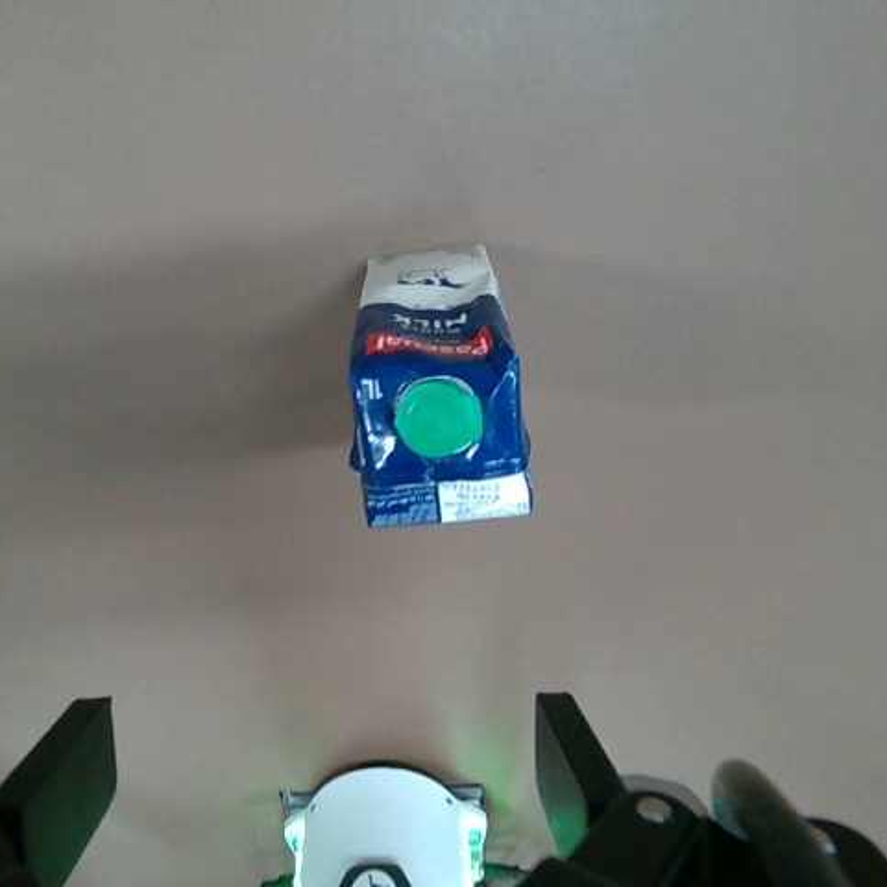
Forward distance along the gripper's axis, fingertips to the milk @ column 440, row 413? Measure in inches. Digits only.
5.2
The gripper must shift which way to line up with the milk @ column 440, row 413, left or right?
right
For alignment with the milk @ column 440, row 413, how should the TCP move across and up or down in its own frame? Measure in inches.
1.6 right, then 2.3 up
